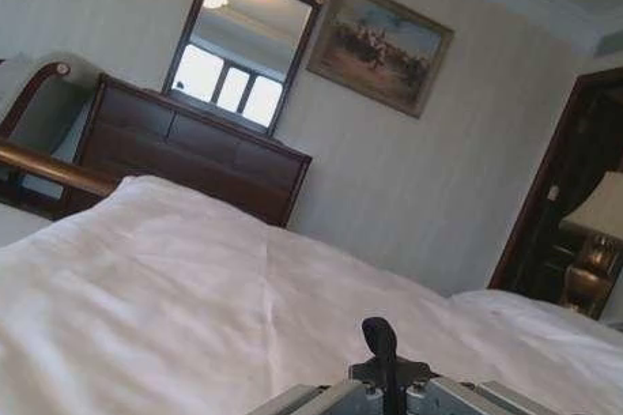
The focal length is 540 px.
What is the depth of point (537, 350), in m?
1.208
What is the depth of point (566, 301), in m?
2.620
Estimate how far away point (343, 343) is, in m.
0.646
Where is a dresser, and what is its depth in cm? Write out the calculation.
Pixel: (140, 132)
Edges: (88, 118), (299, 188)
Size in the image = √((299 − 88)² + (188 − 118)²) = 222 px
Actual size ≈ 112.2 cm
Distance = focal length × actual size / size in the image = 540 × 112.2 / 222 = 272.9 cm
